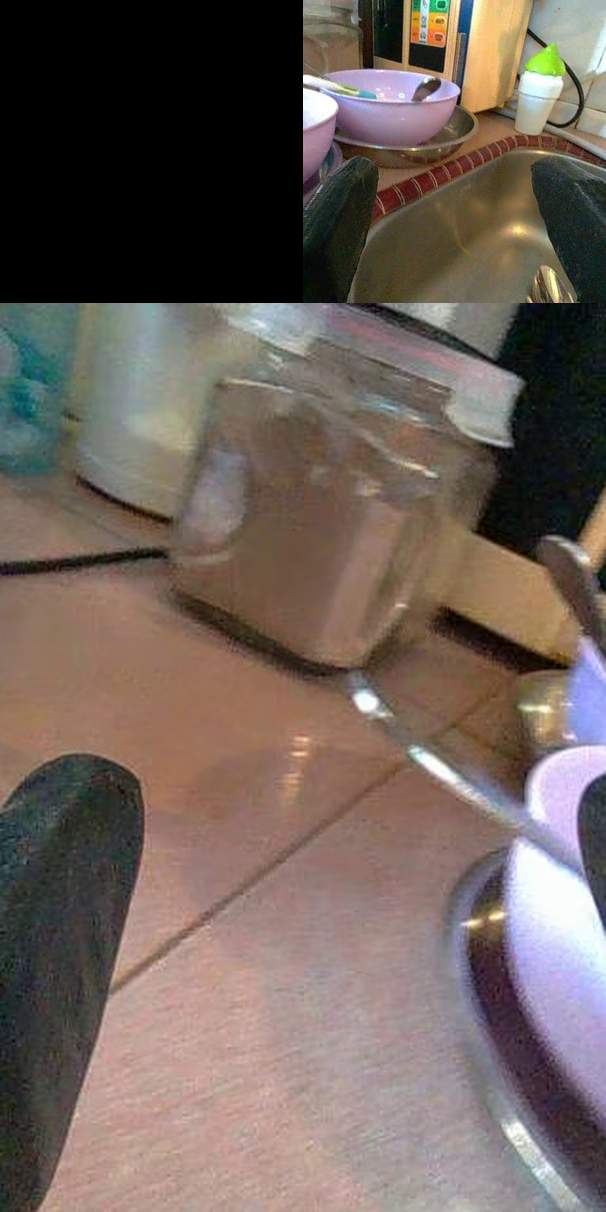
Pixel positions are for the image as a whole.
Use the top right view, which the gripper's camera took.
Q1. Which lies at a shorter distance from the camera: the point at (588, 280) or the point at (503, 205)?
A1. point at (588, 280)

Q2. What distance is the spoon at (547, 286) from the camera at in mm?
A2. 317

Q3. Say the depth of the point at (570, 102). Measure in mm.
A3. 397

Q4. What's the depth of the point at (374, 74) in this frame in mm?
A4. 308

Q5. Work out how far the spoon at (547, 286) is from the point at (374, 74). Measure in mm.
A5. 336

